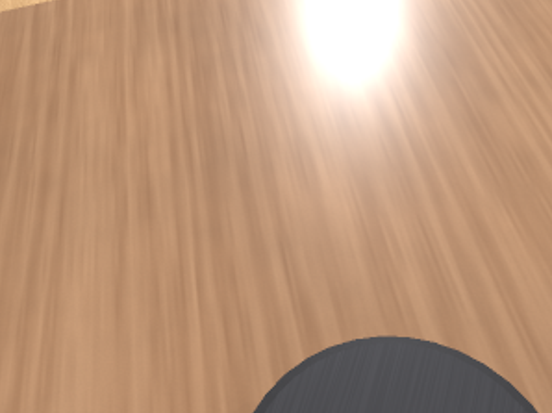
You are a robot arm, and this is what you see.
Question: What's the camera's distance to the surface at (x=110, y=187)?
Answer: 26.0 centimetres

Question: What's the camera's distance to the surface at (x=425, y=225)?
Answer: 22.6 centimetres

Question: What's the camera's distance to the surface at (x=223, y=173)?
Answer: 25.6 centimetres

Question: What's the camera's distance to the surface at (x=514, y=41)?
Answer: 28.3 centimetres

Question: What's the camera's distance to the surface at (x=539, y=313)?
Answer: 19.8 centimetres

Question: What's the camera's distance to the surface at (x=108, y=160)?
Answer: 27.1 centimetres

